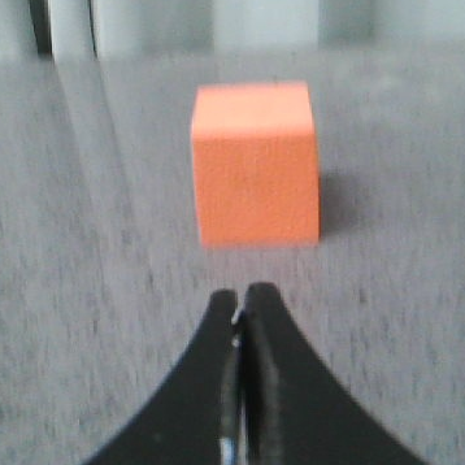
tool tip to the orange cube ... 18.5 cm
